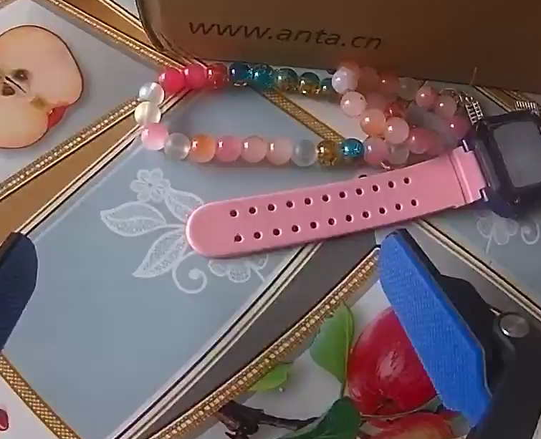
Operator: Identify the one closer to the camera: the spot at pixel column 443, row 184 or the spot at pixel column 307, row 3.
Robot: spot at pixel column 307, row 3
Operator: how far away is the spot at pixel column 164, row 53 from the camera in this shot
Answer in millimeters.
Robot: 173
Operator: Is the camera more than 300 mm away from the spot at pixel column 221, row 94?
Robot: No.
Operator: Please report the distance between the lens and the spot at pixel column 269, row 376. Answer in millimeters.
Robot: 141
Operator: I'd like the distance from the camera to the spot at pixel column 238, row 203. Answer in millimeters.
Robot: 156
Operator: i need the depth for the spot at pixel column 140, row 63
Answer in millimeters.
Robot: 173
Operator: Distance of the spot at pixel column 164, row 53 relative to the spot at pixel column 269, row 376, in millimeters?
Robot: 135
